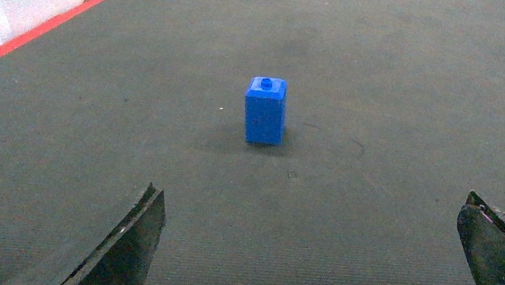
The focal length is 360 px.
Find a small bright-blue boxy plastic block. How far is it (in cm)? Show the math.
Location: (265, 97)
Edges: (265, 78), (265, 143)
Size in the image = 143 - 78 = 65 px
Actual size: about 8.2 cm
Depth = focal length * actual size / size in the image = 360 * 8.2 / 65 = 45.4 cm
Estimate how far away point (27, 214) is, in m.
0.351
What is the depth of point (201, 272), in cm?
30.8
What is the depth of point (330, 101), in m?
0.558
